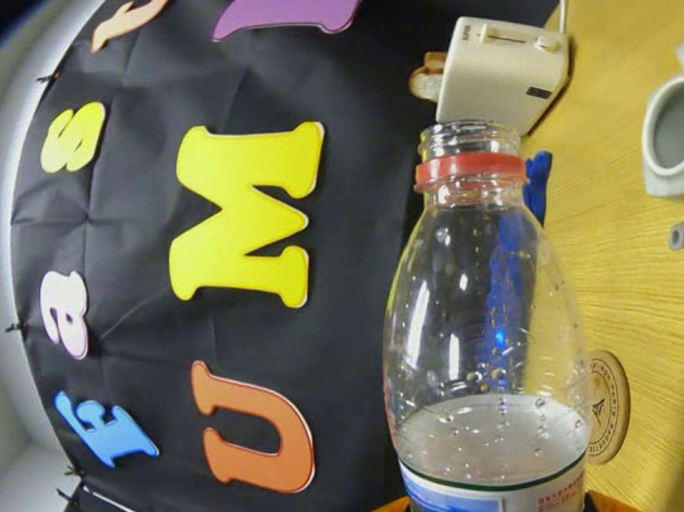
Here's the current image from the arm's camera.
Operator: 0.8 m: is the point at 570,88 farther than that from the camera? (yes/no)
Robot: no
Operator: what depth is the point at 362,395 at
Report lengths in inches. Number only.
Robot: 24.6
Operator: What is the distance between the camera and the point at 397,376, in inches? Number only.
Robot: 3.7
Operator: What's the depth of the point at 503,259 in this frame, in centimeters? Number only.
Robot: 8.8
